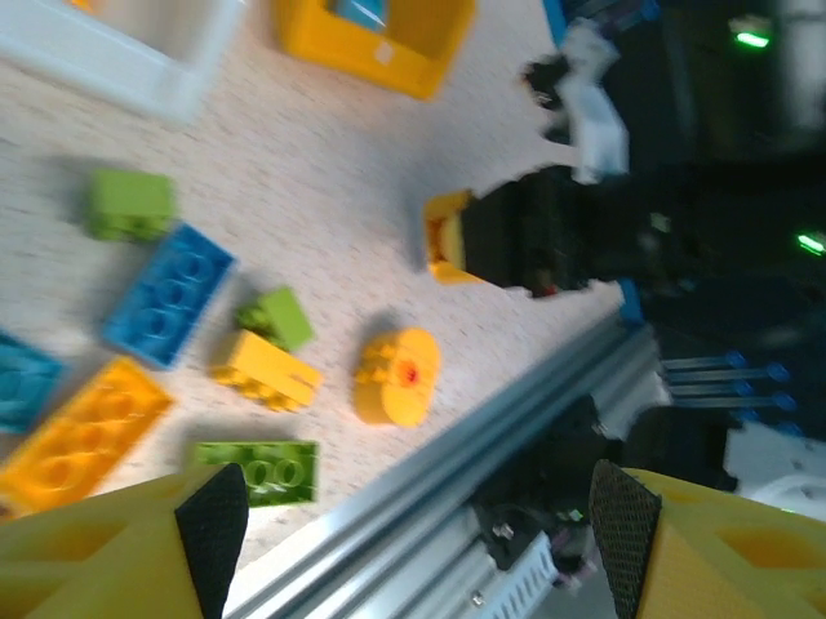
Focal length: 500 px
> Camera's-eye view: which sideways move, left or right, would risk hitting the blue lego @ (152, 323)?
left
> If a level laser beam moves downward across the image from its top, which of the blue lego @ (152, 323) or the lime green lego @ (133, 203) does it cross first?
the lime green lego
